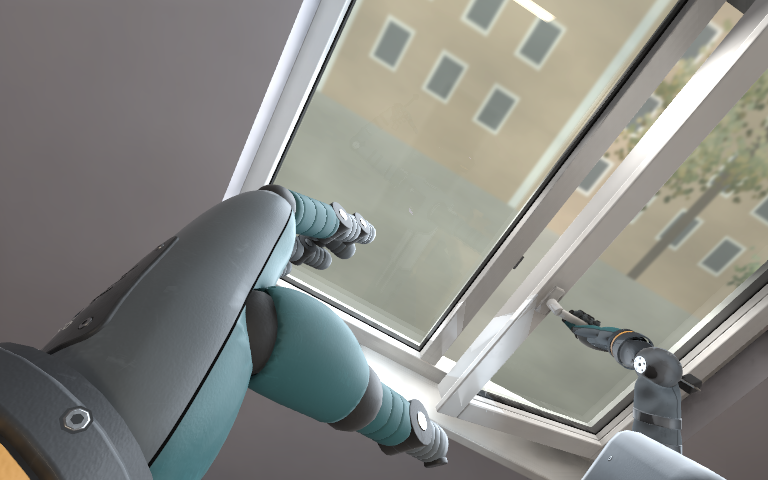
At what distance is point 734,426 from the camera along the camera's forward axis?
95.2 centimetres

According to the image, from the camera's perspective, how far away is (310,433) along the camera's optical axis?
1.081m

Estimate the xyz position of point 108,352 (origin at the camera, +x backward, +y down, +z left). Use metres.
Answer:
(-0.069, 0.021, 0.052)

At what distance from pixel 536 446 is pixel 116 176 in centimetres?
132.5

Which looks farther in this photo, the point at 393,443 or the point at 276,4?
the point at 276,4

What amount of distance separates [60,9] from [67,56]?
84 millimetres

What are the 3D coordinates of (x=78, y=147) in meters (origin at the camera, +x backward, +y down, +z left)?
(-0.821, -0.207, 0.684)

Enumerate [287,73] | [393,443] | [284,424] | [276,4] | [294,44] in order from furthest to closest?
[284,424] > [287,73] > [294,44] > [276,4] > [393,443]

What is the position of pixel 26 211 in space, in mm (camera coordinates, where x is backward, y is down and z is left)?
(-890, -69, 867)

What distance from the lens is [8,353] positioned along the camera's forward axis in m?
0.056

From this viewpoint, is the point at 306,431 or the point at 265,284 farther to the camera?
the point at 306,431

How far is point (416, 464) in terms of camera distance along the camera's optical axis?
3.584ft

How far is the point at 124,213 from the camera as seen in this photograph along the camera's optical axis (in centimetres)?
87.1

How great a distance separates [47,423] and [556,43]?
2.683 metres

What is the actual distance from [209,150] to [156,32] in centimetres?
23.7

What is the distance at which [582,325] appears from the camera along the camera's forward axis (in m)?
0.738

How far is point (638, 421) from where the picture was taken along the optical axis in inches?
22.56

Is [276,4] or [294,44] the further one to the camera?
[294,44]

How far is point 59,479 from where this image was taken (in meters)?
0.049

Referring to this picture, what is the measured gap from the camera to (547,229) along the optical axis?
2.607 m

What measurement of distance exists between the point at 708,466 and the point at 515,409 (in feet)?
1.820

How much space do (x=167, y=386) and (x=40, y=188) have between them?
3.668 ft

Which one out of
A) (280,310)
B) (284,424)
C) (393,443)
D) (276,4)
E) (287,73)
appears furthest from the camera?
(284,424)
